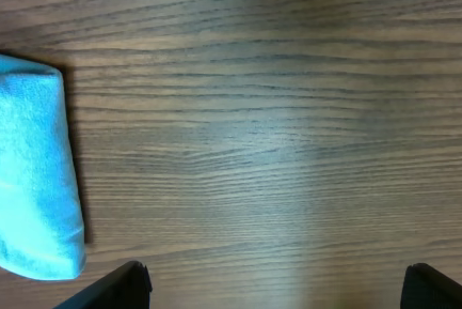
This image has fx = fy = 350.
How far is the cloth located at (9, 213) from where the fingertips are?
A) 31 centimetres B) 20 centimetres C) 47 centimetres D) 72 centimetres
Answer: B
